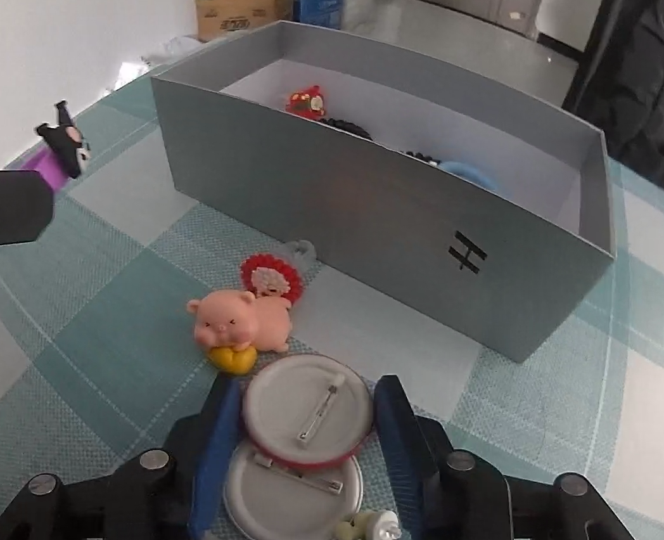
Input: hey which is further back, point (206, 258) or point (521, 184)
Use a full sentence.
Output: From the camera's viewpoint, the farther of point (206, 258) and point (521, 184) is point (521, 184).
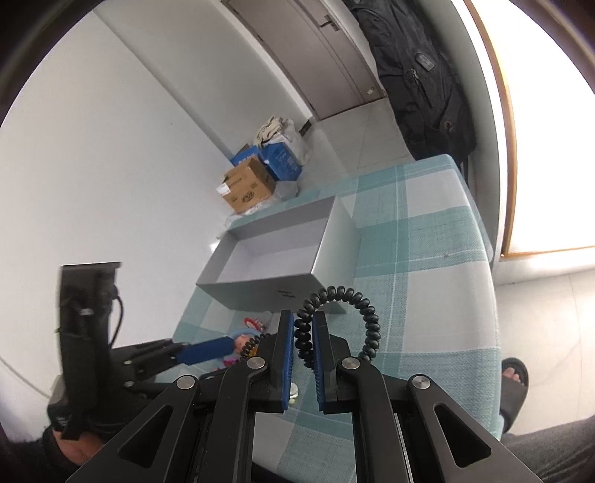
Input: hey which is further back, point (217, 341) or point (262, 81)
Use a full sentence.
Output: From the camera's viewpoint, the farther of point (217, 341) and point (262, 81) is point (262, 81).
